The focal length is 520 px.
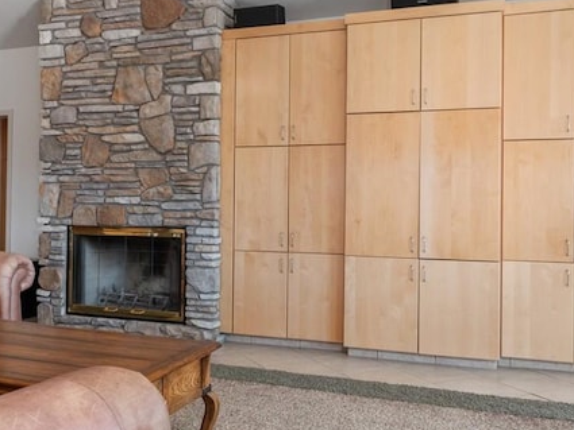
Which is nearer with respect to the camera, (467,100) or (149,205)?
(467,100)

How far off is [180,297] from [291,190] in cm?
122

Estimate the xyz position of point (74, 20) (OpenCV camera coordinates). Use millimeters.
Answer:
(-1812, -1663, 4398)

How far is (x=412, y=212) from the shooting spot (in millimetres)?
3600

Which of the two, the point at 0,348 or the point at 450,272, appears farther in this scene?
the point at 450,272

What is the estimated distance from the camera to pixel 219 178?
13.3 feet

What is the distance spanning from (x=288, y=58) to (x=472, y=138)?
4.86ft

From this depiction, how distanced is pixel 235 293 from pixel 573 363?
239cm

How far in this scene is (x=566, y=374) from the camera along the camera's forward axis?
3.40m

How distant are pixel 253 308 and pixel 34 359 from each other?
2116 mm

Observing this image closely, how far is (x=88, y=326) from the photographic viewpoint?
434cm

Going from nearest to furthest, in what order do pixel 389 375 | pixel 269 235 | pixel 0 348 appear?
pixel 0 348 < pixel 389 375 < pixel 269 235

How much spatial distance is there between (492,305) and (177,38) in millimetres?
3046

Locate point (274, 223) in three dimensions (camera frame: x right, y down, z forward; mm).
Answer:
(-93, 60, 3999)

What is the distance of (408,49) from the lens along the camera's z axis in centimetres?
357

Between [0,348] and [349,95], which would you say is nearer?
[0,348]

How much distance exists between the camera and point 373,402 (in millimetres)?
2882

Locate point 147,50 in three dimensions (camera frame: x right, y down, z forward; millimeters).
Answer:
(-1125, -1334, 4169)

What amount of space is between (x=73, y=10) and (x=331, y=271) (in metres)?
3.11

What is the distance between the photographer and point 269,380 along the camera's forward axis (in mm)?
3200

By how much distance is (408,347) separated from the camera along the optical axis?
11.9 feet

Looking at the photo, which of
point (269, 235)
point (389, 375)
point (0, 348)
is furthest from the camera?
point (269, 235)

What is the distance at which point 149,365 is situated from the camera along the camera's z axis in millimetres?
1970
